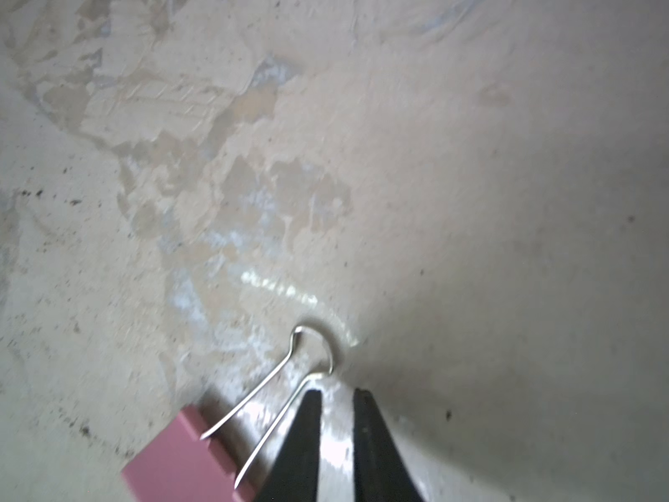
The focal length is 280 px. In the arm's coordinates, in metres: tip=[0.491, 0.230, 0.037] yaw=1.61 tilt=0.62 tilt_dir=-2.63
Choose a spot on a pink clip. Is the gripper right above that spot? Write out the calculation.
Pink clip: pixel (182, 460)
Going straight down, the gripper lands at: (348, 394)
Error right in the image ≈ -0.073 m
Error up in the image ≈ -0.034 m
Image right, in the arm's axes = (cos(yaw), sin(yaw)) = (cos(1.61), sin(1.61)) = (-0.039, 0.999)
Image up, in the arm's axes = (-sin(yaw), cos(yaw)) = (-0.999, -0.039)
Move = error right × image right + error up × image up = -0.073 × (-0.039, 0.999) + (-0.034) × (-0.999, -0.039) = (0.037, -0.072) m
Target = tip + move = (0.491, 0.230) + (0.037, -0.072) = (0.528, 0.158) m
Distance to move = √(0.037² + (-0.072)²) = 0.081 m
Lined up (within 0.02 m)? 0.081 ≥ 0.02, so no
